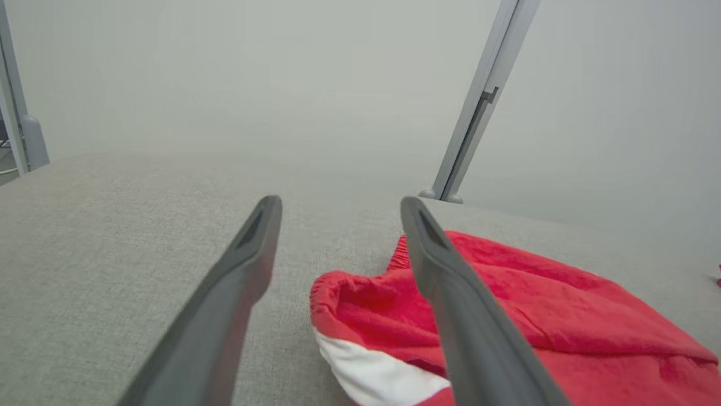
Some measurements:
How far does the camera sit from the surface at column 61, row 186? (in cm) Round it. roughly 33 cm
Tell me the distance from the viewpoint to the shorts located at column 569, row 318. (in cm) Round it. roughly 22 cm
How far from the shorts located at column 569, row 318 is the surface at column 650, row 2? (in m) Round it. roughly 0.73 m
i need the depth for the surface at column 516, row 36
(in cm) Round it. roughly 61 cm
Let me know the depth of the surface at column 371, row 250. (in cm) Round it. roughly 32 cm
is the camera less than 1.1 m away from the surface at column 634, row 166 yes
